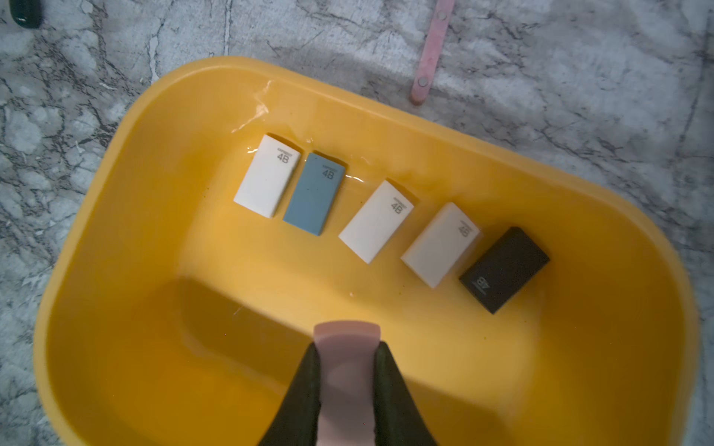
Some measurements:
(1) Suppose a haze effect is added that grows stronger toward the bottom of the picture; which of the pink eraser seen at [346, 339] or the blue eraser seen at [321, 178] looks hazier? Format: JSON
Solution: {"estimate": "the pink eraser"}
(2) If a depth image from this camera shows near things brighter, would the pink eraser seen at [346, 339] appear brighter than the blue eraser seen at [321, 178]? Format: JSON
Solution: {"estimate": "yes"}
